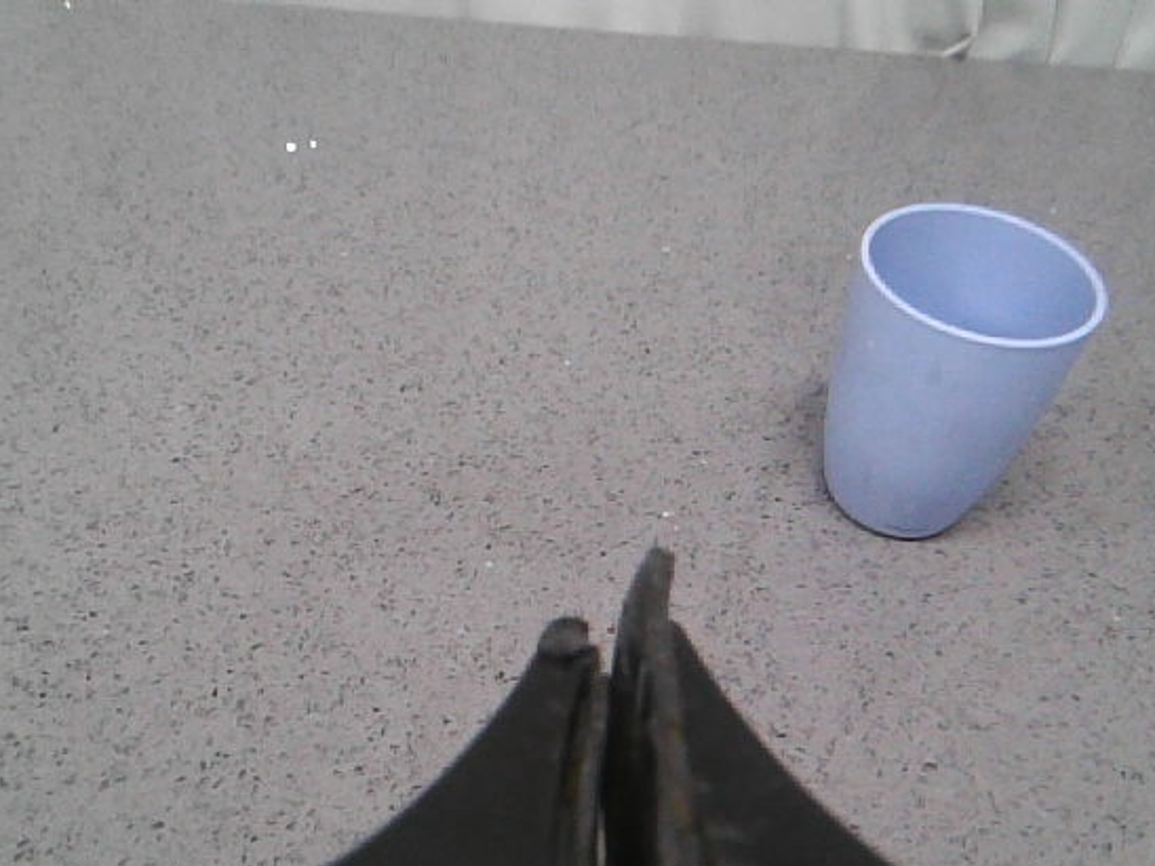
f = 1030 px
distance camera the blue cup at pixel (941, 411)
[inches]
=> 13.1
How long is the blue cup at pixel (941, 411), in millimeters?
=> 118
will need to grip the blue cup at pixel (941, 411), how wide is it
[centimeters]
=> 7.2
